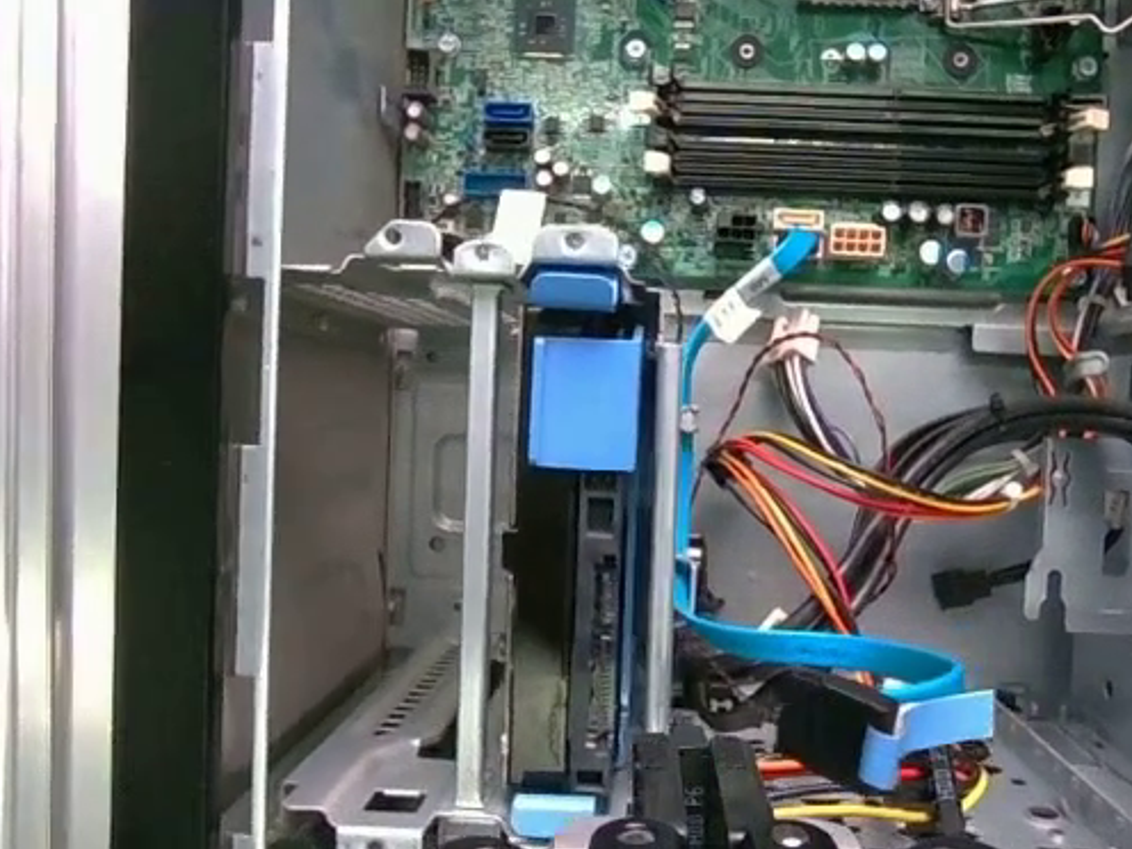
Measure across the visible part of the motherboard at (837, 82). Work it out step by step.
Real span ≈ 24.3 cm
Edges: (407, 82), (1101, 82)
Span in the image = 1101 - 407 = 694 px
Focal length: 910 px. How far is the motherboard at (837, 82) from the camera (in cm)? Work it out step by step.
Distance = focal length * real span / span in the image = 910 * 24.3 / 694 = 31.9 cm
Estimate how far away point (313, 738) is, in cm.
24.0
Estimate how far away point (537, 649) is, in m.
0.186
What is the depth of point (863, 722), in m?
0.127
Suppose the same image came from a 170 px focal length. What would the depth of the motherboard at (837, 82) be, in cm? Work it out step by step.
Distance = focal length * real span / span in the image = 170 * 24.3 / 694 = 6.0 cm
